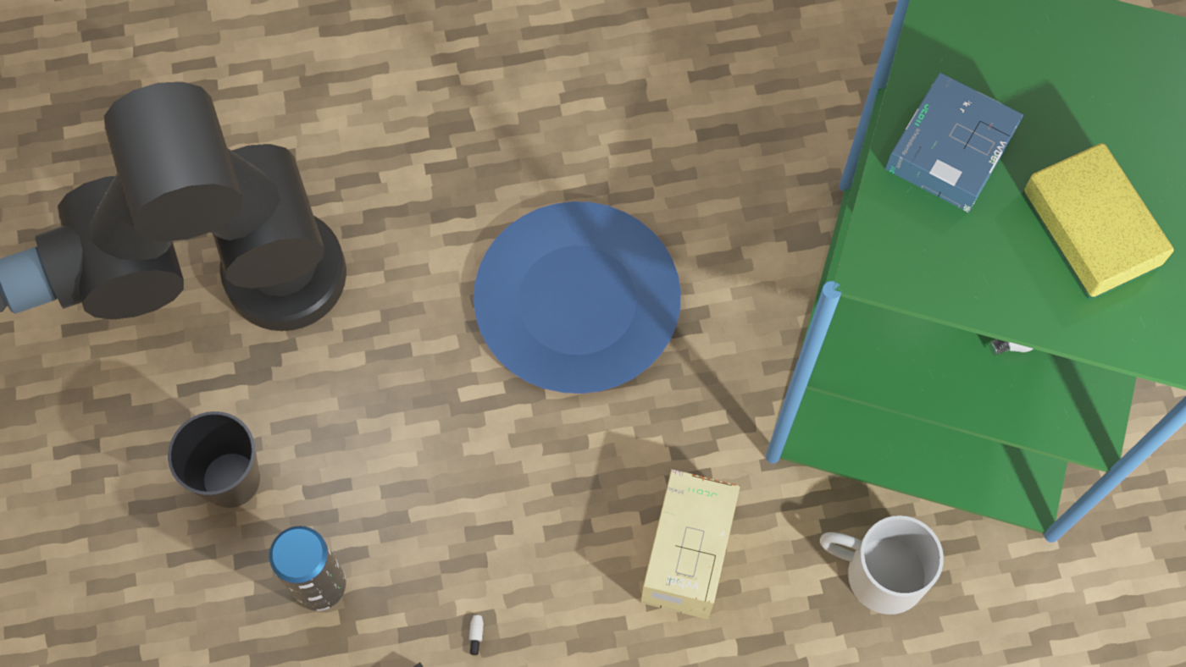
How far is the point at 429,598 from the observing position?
1.647 m

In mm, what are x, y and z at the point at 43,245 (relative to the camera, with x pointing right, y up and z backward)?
(-514, 82, -1576)

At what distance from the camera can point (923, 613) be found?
64.70 inches

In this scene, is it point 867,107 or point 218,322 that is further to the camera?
point 218,322

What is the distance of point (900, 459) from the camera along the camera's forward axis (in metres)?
1.691

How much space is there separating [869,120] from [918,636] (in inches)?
19.68

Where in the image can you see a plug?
(475, 634)

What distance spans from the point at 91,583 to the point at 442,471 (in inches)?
14.11

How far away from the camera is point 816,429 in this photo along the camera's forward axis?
1702mm

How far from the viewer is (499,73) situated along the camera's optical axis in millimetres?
1854

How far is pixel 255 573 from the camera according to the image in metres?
1.655

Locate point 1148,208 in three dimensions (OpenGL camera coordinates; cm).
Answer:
(43.1, 9.7, -130.9)

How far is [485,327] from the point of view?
1.732 metres

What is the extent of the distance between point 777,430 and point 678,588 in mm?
177

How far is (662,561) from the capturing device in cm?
158.1

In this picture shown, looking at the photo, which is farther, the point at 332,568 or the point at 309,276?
the point at 309,276

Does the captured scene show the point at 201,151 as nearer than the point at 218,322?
Yes

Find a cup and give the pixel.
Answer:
(215, 459)

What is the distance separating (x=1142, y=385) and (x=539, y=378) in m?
0.618
